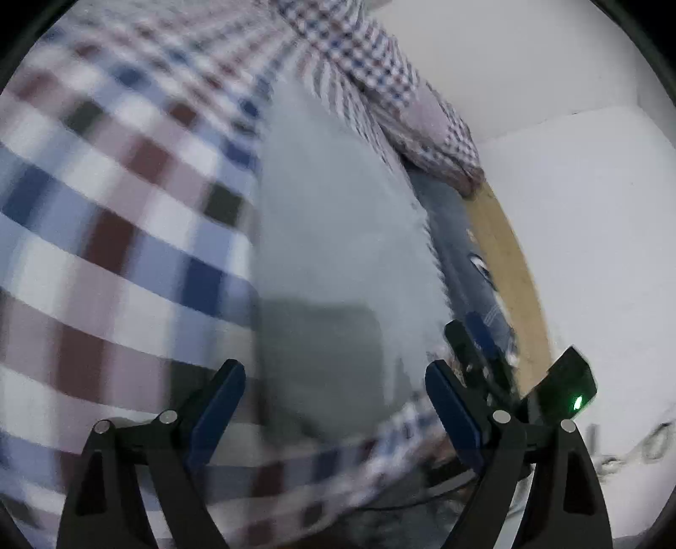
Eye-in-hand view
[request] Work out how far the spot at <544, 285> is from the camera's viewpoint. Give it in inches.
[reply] about 36.4 inches
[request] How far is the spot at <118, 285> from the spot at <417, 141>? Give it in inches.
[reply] about 42.1 inches
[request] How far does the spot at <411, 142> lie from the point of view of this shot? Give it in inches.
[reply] about 34.1 inches
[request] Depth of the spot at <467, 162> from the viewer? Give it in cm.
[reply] about 94.8 centimetres
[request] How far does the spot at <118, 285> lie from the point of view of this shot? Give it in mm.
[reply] about 79 millimetres
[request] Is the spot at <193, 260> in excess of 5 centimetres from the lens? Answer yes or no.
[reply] yes
